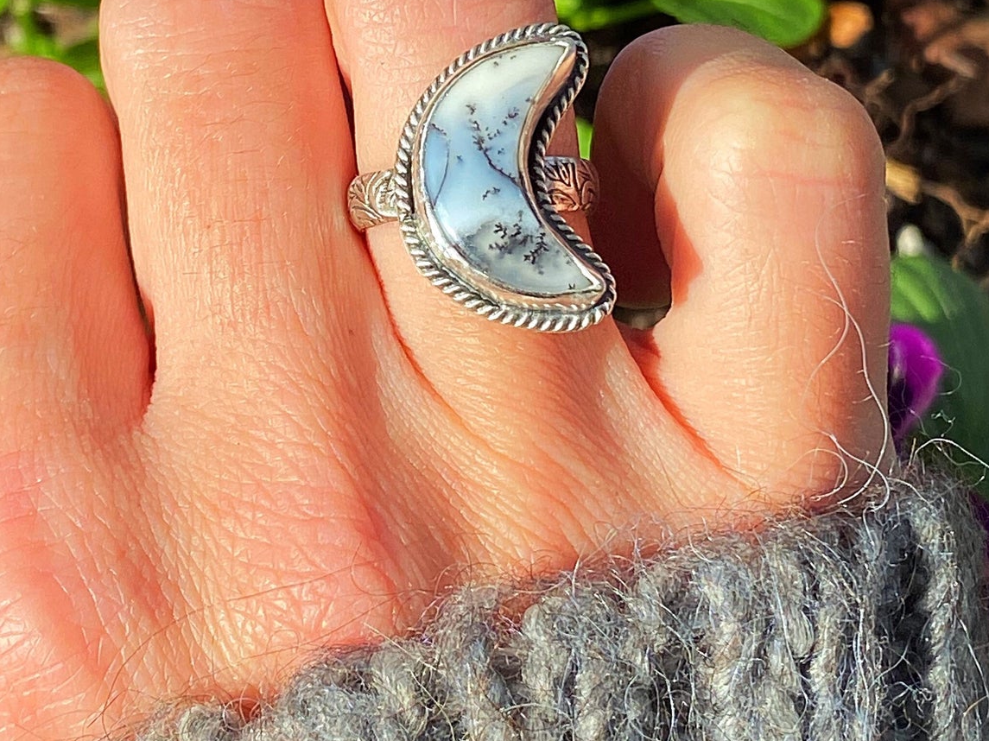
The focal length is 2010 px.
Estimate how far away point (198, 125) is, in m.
0.18
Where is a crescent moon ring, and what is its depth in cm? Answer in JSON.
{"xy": [498, 185], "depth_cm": 16.6}
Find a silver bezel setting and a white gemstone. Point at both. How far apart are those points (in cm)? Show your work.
Silver bezel setting: at (535, 173), depth ~ 16.7 cm
White gemstone: at (495, 176), depth ~ 16.6 cm
Gap in the image plane ~ 0.3 cm
Depth gap = 16.7 - 16.6 = 0.1 cm
Total distance = sqrt(gap in the image plane**2 + depth gap**2) = sqrt(0.3**2 + 0.1**2) = 0.3 cm
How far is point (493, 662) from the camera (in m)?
0.15
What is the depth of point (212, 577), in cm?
16.6
